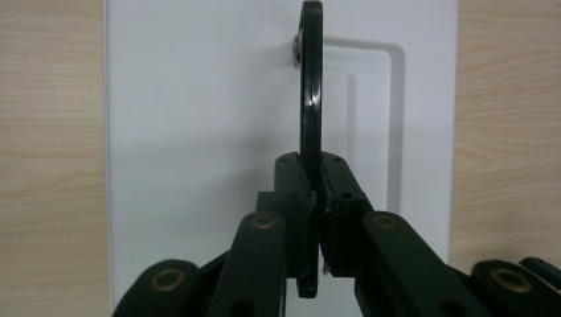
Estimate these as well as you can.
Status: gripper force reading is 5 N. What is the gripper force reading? The gripper force reading is 5 N.
pixel (x=475, y=252) further than 34 in from cam
(yes/no) no
Depth to the spot seen at (x=311, y=93), please. Report lengths in inches. No need to be exact. Approximately 4 in.
distance camera pixel (x=487, y=247)
Report lengths in inches. No need to be exact. Depth: 14 in.
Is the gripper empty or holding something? The gripper is holding something between its fingers.
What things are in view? Black gripper, thin glossy black object, white panel or tray, wood-grain surface
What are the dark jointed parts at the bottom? They are the fingers of a gripper.
